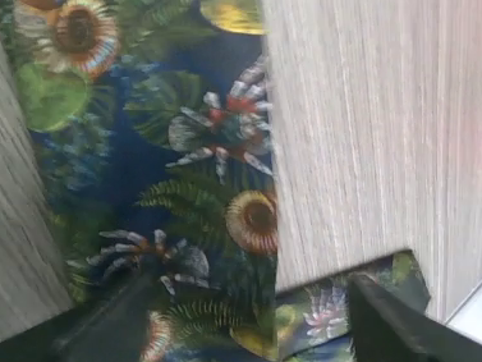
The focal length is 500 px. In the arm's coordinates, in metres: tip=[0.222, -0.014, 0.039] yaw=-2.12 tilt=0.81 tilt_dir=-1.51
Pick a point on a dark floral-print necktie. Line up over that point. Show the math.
Dark floral-print necktie: at (131, 26)
Going straight down, the gripper lands at: (244, 285)
Offset right in the image ≈ -0.020 m
Offset up in the image ≈ 0.072 m
Image right, in the arm's axes = (cos(yaw), sin(yaw)) = (cos(-2.12), sin(-2.12)) = (-0.522, -0.853)
Image up, in the arm's axes = (-sin(yaw), cos(yaw)) = (0.853, -0.522)
Move = offset right × image right + offset up × image up = -0.020 × (-0.522, -0.853) + 0.072 × (0.853, -0.522) = (0.072, -0.021) m
New position = tip + move = (0.222, -0.014) + (0.072, -0.021) = (0.294, -0.035) m
Length of the move = √(0.072² + (-0.021)²) = 0.075 m
Lined up before moving (within 0.02 m)? 0.075 ≥ 0.02, so no
